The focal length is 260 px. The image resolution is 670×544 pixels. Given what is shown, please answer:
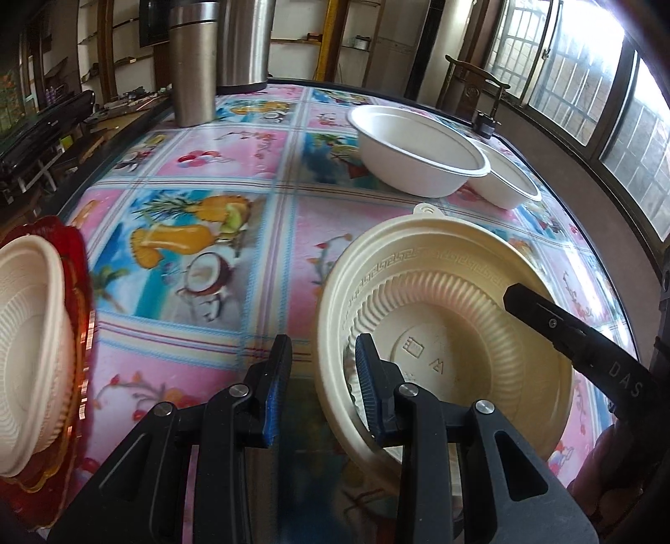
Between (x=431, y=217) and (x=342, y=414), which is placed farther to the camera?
(x=431, y=217)

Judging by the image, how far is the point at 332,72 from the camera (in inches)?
67.90

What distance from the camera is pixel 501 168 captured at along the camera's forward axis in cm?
28.2

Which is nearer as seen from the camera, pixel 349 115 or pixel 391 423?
pixel 391 423

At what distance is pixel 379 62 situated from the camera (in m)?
1.600

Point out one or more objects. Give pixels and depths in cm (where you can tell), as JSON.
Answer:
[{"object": "fruit-print table", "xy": [210, 176], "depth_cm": 21.0}, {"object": "red plate", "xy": [80, 301]}, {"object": "cream ribbed bowl", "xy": [440, 293], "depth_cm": 15.4}, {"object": "wooden chair", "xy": [473, 84], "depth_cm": 109.8}]

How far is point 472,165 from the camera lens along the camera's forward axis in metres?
0.214

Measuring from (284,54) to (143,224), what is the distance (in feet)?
7.798

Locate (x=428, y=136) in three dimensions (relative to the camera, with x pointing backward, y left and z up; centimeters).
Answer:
(-25.9, -12.7, 16.5)

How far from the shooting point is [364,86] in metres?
1.763

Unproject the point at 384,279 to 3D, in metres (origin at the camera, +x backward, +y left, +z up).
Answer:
(-0.147, -0.036, -0.003)

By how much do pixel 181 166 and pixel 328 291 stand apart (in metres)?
0.216

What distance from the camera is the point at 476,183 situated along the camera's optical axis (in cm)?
25.0

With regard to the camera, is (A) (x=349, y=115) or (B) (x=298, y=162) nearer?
(A) (x=349, y=115)

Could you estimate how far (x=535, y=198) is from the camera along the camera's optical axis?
0.210 m

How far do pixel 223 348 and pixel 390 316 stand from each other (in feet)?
0.318

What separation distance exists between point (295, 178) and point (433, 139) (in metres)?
0.176

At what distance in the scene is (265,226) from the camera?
18.0 cm
